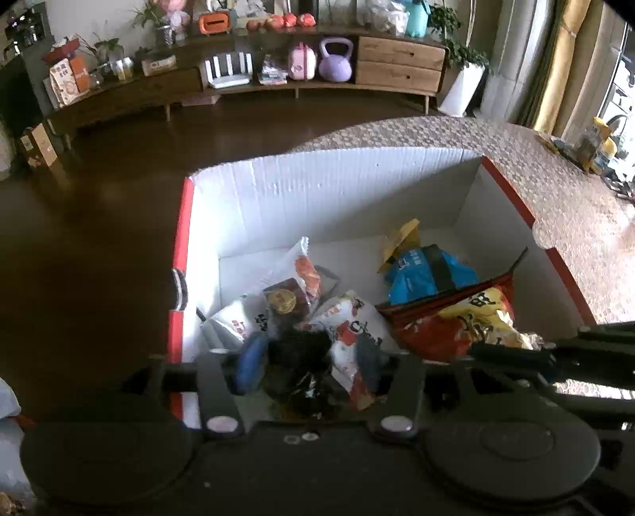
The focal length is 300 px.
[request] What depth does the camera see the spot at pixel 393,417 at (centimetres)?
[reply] 6.1 centimetres
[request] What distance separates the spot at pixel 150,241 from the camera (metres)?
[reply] 1.013 metres
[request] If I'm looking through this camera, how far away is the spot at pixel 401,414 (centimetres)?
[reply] 6.3 centimetres
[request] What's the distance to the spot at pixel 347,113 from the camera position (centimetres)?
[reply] 149.0 centimetres
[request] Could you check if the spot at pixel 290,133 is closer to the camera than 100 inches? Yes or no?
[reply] yes
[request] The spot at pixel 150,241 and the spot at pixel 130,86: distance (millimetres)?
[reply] 1059 millimetres
